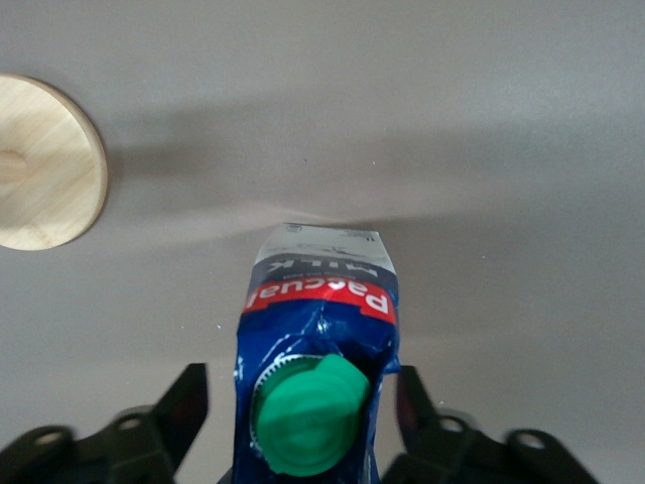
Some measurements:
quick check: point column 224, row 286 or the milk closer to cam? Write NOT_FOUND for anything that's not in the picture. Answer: the milk
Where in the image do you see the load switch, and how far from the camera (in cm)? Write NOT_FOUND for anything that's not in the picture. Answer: NOT_FOUND
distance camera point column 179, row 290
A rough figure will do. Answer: about 31cm
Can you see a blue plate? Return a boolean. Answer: false
